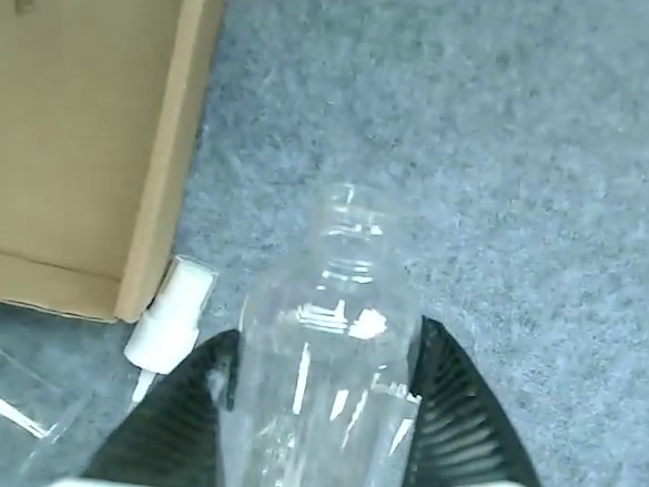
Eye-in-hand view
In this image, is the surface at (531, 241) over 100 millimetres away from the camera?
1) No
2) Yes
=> 2
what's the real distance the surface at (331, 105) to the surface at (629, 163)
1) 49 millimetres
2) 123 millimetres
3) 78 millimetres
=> 2
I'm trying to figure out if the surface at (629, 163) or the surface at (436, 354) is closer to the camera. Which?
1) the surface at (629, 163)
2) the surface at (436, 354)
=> 2
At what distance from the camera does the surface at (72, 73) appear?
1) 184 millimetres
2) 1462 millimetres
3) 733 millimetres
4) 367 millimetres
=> 1
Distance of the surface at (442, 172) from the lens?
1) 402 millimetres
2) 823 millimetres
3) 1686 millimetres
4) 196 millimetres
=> 4
